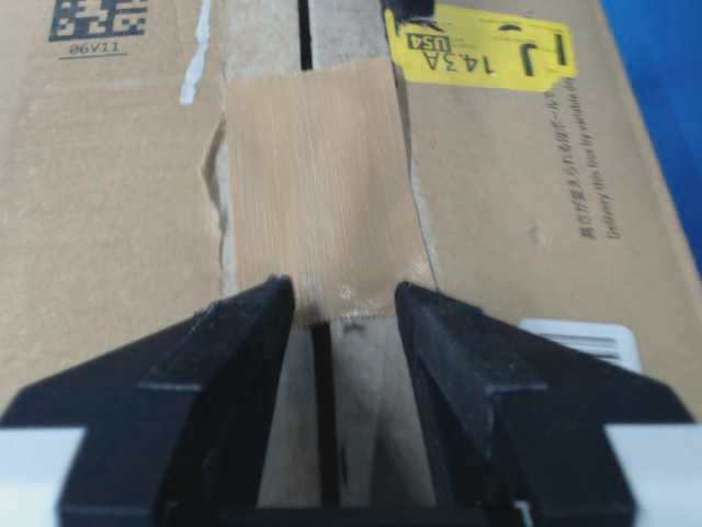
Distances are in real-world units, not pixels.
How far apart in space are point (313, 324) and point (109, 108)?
94mm

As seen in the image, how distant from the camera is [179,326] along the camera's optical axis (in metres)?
0.13

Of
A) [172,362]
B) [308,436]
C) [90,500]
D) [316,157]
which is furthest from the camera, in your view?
[316,157]

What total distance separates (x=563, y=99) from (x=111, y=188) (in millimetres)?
137

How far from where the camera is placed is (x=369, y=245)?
18.2 centimetres

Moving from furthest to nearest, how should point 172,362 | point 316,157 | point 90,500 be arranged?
point 316,157 > point 172,362 > point 90,500

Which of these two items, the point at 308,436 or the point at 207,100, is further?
the point at 207,100

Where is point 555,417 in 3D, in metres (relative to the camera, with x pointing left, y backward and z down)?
(-0.026, -0.089, 0.018)

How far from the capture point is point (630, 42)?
1.264 ft

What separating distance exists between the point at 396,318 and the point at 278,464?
4.4 centimetres

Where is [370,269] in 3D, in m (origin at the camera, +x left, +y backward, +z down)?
(-0.006, -0.179, -0.001)

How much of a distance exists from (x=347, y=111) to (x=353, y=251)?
46 mm

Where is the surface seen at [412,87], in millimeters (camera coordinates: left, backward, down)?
(-20, -210, -55)

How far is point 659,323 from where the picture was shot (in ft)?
0.59

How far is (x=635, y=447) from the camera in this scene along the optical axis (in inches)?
3.21

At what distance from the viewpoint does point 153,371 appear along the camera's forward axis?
104mm

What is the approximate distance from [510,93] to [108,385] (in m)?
0.16

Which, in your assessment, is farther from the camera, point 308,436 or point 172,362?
point 308,436

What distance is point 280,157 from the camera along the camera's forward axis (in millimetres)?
195

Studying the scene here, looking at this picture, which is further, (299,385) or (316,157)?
(316,157)

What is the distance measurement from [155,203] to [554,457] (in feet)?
0.45

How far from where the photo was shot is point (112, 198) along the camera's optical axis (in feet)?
0.63

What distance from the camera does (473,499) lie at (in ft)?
0.38
